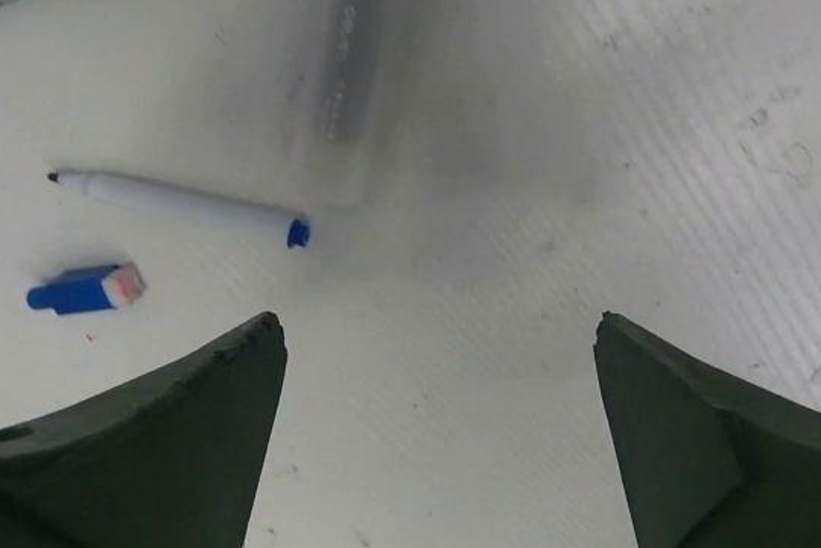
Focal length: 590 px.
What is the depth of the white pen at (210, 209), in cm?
19.7
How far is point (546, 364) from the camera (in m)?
0.208
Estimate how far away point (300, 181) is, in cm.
18.7
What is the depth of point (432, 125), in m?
0.175
